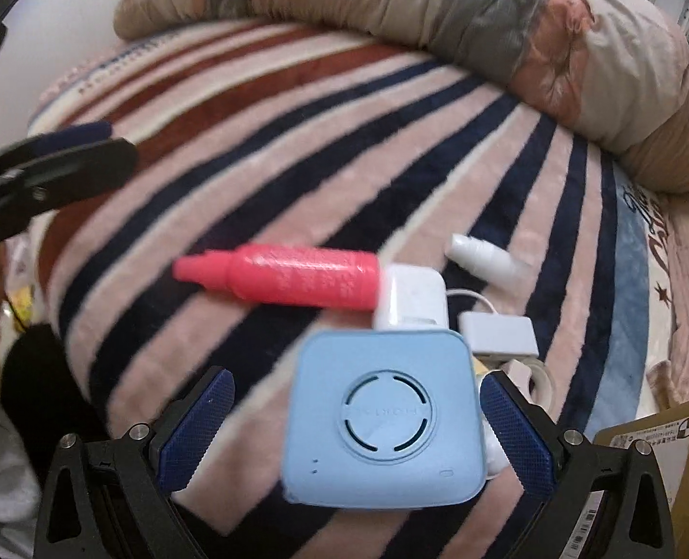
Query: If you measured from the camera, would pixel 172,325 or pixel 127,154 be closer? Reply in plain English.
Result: Pixel 127,154.
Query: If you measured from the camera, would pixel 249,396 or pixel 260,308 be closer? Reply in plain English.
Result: Pixel 249,396.
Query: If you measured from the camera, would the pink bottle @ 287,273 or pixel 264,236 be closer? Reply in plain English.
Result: The pink bottle @ 287,273.
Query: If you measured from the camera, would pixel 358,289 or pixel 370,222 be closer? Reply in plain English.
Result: Pixel 358,289.
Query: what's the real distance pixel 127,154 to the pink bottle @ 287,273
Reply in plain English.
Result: 3.8 inches
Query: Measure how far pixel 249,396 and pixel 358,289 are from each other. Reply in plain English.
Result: Around 3.2 inches.
